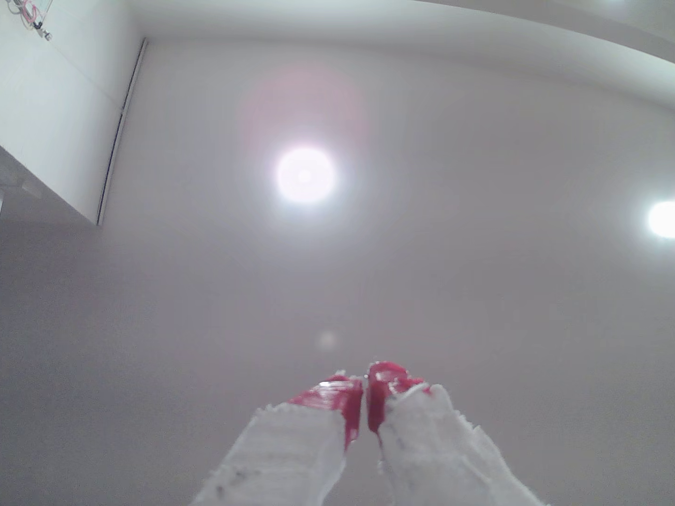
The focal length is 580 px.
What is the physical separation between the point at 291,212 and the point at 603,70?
57.7cm

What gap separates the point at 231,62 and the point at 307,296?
398 mm

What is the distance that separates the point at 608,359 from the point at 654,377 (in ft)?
0.353

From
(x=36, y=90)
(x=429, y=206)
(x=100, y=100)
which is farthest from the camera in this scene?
(x=429, y=206)

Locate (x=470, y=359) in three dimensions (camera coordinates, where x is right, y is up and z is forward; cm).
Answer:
(18.8, -15.0, 78.7)

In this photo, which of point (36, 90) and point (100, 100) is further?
point (100, 100)

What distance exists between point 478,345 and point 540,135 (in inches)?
13.92

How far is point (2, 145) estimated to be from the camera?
513mm

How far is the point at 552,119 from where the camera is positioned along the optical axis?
873 mm

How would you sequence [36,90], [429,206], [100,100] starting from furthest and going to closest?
[429,206]
[100,100]
[36,90]

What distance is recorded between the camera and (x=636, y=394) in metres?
0.782

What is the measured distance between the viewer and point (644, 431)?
769 millimetres

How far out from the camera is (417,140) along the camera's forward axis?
854 mm

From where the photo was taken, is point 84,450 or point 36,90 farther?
point 84,450

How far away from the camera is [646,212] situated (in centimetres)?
84.7

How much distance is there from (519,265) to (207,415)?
1.631ft

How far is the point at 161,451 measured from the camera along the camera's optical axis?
0.747 metres

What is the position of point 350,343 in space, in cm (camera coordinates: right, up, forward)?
(1.9, -12.4, 78.8)

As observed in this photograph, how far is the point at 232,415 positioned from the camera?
76.2cm

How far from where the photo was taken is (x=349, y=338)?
31.06 inches

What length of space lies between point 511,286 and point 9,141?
0.695 meters

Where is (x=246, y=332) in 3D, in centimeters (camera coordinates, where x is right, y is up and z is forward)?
(-12.5, -11.0, 78.7)

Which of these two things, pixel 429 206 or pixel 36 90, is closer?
pixel 36 90
